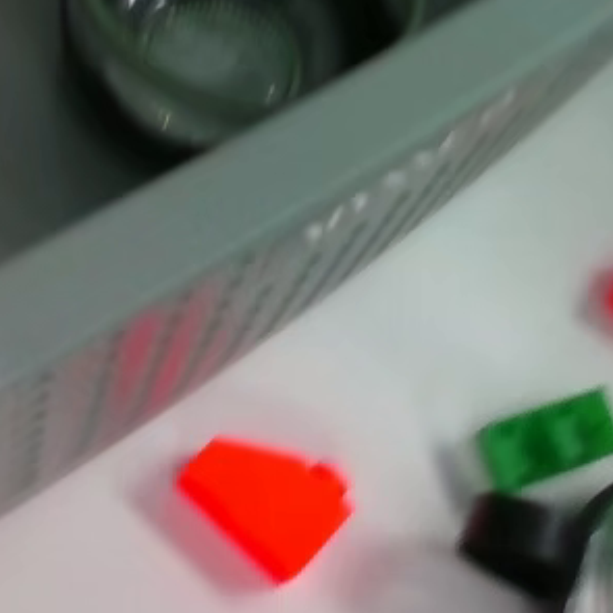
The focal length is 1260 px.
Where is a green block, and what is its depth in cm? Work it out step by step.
Pixel: (553, 439)
Endpoints: (484, 464), (611, 418)
Size in pixels = sqrt((611 - 484)**2 + (464 - 418)**2) = 135 px
Actual size ~ 3.3 cm
Distance = focal length * actual size / size in pixels = 1260 * 3.3 / 135 = 30.8 cm
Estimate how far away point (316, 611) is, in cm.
26.8
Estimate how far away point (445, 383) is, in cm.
29.8
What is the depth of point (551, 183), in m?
0.330
